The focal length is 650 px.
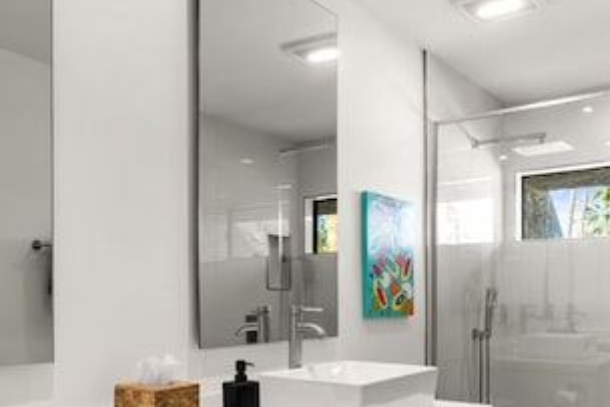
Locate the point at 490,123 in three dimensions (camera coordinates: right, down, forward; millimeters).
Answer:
(849, -354, 3052)

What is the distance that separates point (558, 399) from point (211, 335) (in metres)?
1.73

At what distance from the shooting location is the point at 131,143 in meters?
1.73

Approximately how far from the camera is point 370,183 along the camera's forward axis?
2.72 m

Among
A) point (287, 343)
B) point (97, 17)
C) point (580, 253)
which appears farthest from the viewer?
point (580, 253)

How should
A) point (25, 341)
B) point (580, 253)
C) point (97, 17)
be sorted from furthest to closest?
point (580, 253) → point (97, 17) → point (25, 341)

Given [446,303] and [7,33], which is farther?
[446,303]

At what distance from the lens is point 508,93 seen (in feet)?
12.5

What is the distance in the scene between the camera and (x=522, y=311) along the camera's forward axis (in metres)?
2.87

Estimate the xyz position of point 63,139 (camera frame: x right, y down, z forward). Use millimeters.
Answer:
(-570, -145, 1566)

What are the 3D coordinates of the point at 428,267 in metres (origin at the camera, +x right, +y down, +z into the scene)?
(0.59, 0.32, 3.10)

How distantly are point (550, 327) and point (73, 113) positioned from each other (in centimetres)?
218

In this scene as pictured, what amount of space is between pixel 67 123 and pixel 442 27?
1884 millimetres

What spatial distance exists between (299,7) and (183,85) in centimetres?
66

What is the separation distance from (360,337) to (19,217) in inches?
59.4

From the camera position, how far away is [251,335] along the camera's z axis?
6.65ft

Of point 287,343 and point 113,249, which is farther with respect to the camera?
point 287,343

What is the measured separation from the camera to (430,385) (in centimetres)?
199

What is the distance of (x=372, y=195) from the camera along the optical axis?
2.68 metres

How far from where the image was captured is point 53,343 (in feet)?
4.78

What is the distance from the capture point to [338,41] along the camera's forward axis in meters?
2.58

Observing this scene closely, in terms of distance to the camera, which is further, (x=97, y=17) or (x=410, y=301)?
(x=410, y=301)

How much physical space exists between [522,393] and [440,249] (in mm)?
767
